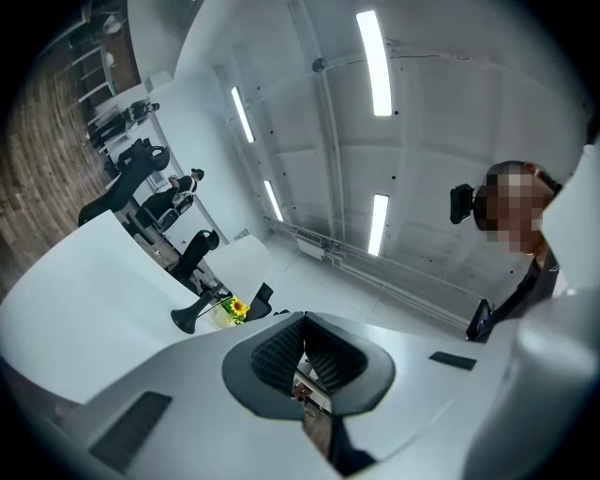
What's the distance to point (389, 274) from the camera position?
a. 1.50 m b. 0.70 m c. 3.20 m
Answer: c. 3.20 m
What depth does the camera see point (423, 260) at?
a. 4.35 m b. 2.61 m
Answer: b. 2.61 m
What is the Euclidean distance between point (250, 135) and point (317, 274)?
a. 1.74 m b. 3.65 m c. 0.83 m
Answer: b. 3.65 m
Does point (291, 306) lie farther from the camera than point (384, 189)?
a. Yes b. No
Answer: a. Yes
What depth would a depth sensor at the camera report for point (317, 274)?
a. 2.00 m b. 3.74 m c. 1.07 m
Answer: b. 3.74 m
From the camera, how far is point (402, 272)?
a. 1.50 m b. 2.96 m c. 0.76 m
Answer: b. 2.96 m
